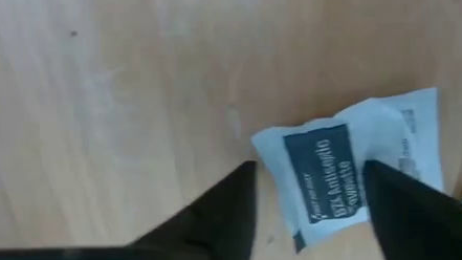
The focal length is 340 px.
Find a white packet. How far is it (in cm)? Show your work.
Location: (314, 154)
Edges: (278, 191), (412, 137)
Size in pixels = √((412 - 278)² + (191 - 137)²) = 144 px
Physical size ≈ 4.4 cm
Distance = focal length × physical size / size in pixels = 340 × 4.4 / 144 = 10.4 cm
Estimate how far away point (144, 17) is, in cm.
9.0
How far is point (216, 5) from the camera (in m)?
0.088
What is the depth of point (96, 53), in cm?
9.5
